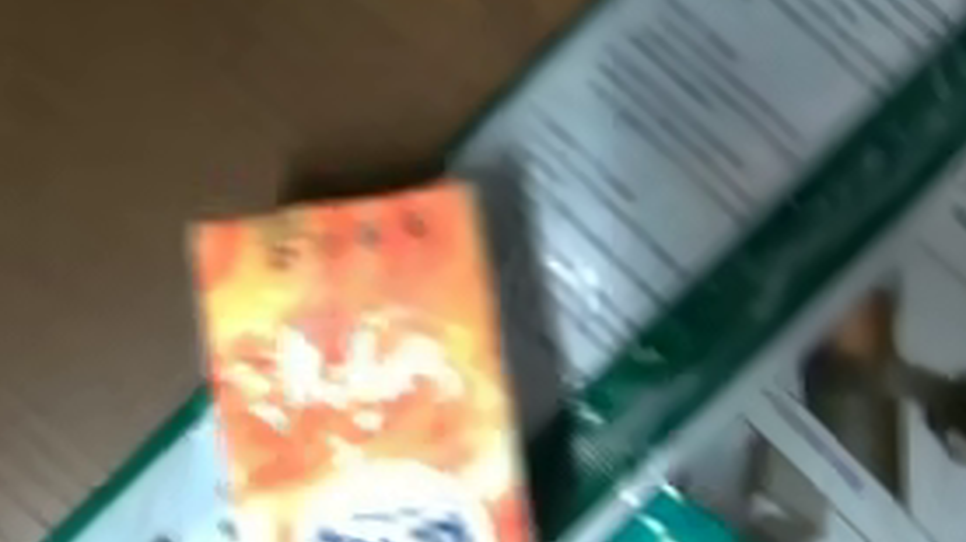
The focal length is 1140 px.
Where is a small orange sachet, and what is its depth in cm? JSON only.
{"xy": [362, 407], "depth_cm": 20.8}
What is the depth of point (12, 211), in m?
0.248
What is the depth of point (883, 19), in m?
0.221
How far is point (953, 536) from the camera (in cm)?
21.9
